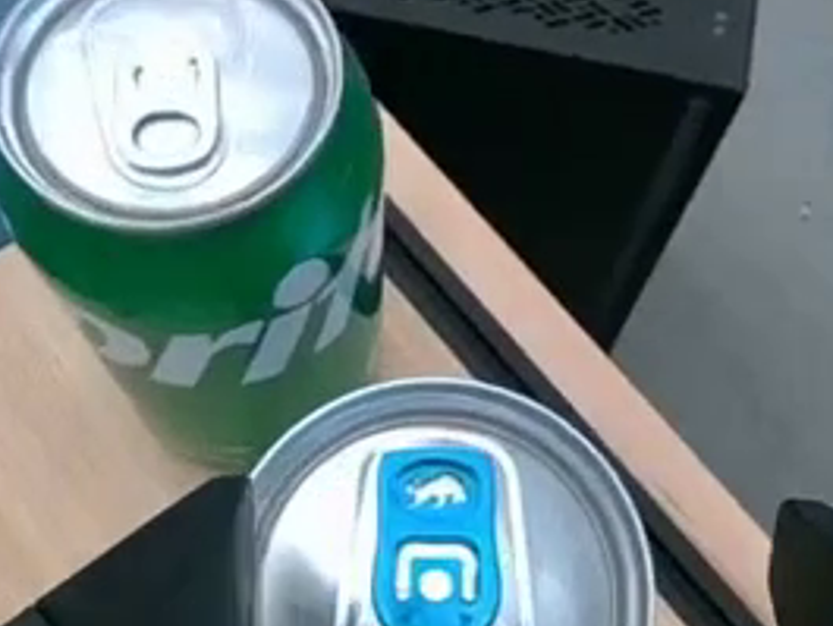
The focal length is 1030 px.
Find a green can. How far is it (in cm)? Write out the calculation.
Location: (180, 99)
Edges: (54, 288), (356, 67)
Apparent size = sqrt((356 - 54)**2 + (288 - 67)**2) = 374 px
Physical size ~ 5.9 cm
Depth = focal length * physical size / apparent size = 1030 * 5.9 / 374 = 16.2 cm
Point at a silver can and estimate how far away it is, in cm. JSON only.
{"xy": [454, 555], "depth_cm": 12.7}
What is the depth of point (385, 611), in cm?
12.3
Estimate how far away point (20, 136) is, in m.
0.150
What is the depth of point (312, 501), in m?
0.130
